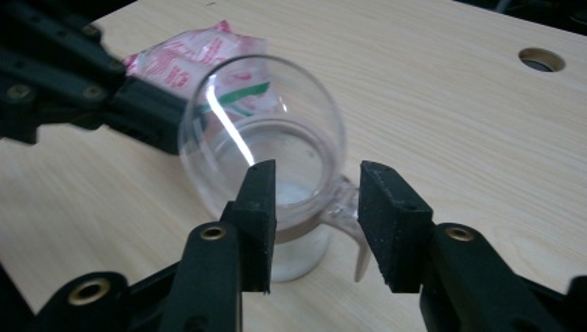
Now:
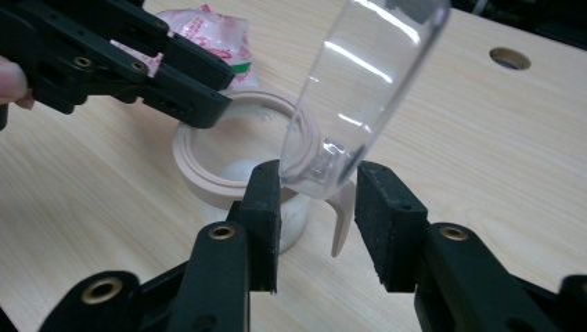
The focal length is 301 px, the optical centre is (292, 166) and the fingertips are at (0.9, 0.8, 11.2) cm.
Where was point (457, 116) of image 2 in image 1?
[484, 126]
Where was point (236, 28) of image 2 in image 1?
[254, 47]
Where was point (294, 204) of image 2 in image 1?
[314, 234]
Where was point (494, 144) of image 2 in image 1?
[525, 155]
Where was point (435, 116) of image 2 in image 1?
[460, 127]
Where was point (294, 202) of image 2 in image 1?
[314, 233]
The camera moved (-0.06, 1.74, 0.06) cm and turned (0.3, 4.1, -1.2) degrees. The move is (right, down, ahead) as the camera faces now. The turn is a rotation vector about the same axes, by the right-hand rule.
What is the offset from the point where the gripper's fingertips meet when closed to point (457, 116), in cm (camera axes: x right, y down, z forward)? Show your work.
Same point in image 1: (484, 126)
Lens distortion: small
Without the rotation = (484, 126) rotated by (-0.3, -4.1, 1.2) degrees = (456, 133)
Disparity in y = 133 - 116 = 17 px
Pixels from centre = 133 - 166 = -33 px
Depth = (focal length * move down - pixels from centre * move ahead) / disparity = (301 * 1.74 - (-33) * 0.06) / 17 = (523.74 - (-1.98)) / 17 = 525.72 / 17 = 30.9 cm
Right of the camera: about 17.1 cm
Down from the camera: about -5.2 cm
From the fingertips = (right, down, depth) - fingertips = (17.1, -5.2, 30.9) - (0.9, 0.8, 11.2) = (16.2, -6.0, 19.7) cm
Would the fingertips close on that exact spot? no
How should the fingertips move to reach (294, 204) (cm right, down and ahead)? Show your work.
Same point in image 1: (314, 234)
Lens distortion: small
Without the rotation = (314, 234) rotated by (-0.3, -4.1, 1.2) degrees = (291, 236)
Disparity in y = 236 - 204 = 32 px
Pixels from centre = 236 - 166 = 70 px
Depth = (focal length * move down - pixels from centre * move ahead) / disparity = (301 * 1.74 - 70 * 0.06) / 32 = (523.74 - 4.2) / 32 = 519.54 / 32 = 16.2 cm
Right of the camera = (x - centre x) * depth / focal length = (294 - 292) * 16.2 / 301 = 0.1 cm
Down from the camera = (y - centre y) * depth / focal length = (204 - 166) * 16.2 / 301 = 2.0 cm
From the fingertips = (right, down, depth) - fingertips = (0.1, 2.0, 16.2) - (0.9, 0.8, 11.2) = (-0.8, 1.2, 5.0) cm
Would the fingertips close on that exact spot? no
